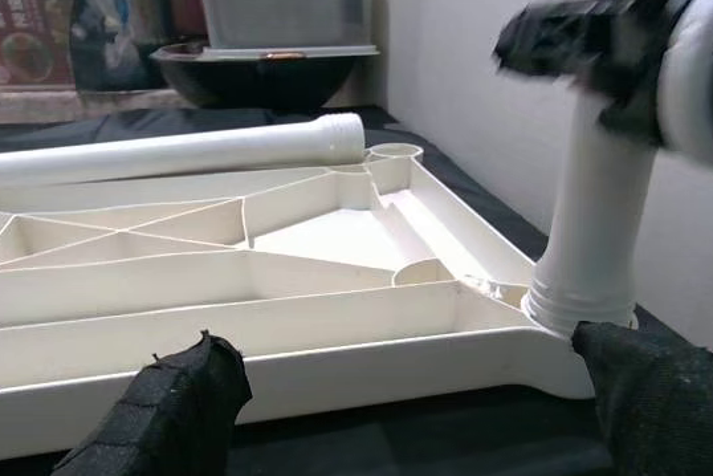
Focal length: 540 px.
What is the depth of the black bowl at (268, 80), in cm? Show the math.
True size ≈ 29.7 cm
Edge pixels: (162, 72), (339, 86)
Size in the image = √((339 − 162)² + (86 − 72)²) = 178 px
Depth = focal length × true size / size in the image = 540 × 29.7 / 178 = 90.1 cm
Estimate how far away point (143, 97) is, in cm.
112.0
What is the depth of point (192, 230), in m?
0.402
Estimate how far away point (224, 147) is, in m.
0.473
